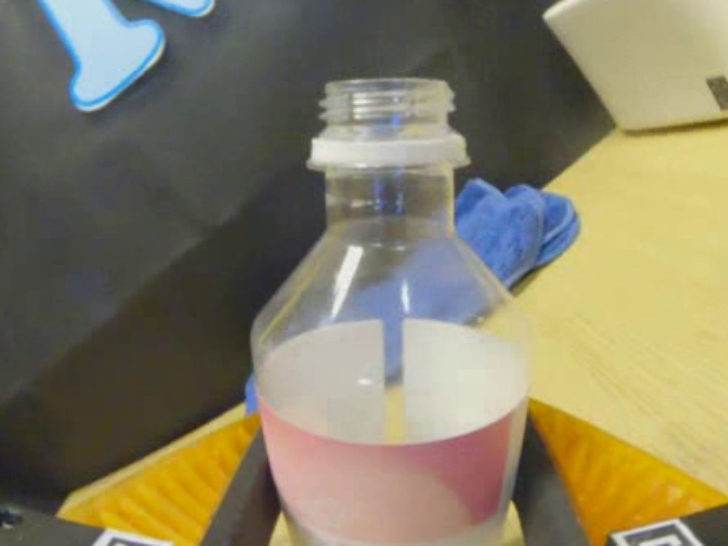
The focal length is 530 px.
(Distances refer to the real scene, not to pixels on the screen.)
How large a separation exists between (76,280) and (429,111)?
552 mm

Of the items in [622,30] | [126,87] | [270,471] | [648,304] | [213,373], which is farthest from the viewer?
[213,373]

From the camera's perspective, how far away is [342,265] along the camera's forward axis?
0.321ft

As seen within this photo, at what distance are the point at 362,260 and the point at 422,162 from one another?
0.92 inches

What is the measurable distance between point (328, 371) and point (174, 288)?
0.488 meters

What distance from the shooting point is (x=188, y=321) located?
553 millimetres

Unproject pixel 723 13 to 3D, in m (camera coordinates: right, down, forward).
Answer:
(0.262, -0.197, 0.263)

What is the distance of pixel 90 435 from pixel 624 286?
64.0cm

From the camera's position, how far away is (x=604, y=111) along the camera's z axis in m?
0.537

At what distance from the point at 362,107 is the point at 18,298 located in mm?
602

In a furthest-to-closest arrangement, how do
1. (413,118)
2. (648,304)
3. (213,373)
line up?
(213,373) → (648,304) → (413,118)

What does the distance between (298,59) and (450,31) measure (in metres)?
0.167

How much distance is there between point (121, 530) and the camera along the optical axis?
0.266 feet

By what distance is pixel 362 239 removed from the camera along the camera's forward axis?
98mm

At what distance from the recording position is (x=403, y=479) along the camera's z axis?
92 mm

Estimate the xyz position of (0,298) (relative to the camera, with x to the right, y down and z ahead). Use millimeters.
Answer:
(-437, 57, 524)

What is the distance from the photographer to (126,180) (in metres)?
0.503

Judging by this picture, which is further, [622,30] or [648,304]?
[622,30]

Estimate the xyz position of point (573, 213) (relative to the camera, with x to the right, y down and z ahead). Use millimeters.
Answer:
(181, -54, 423)

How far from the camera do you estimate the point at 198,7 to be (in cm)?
45.5

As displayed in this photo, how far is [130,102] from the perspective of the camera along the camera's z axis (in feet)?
1.574

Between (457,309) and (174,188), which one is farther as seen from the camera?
(174,188)

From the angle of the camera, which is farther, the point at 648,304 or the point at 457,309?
the point at 648,304
